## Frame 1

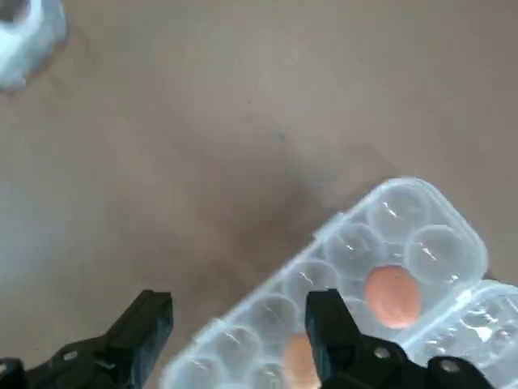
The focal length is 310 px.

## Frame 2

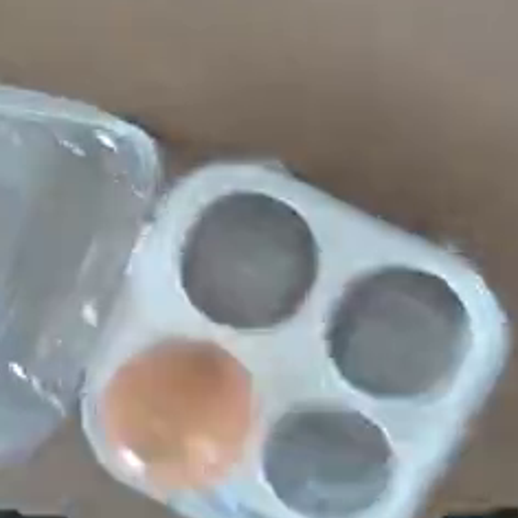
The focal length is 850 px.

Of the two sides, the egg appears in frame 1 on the right.
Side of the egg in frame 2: left.
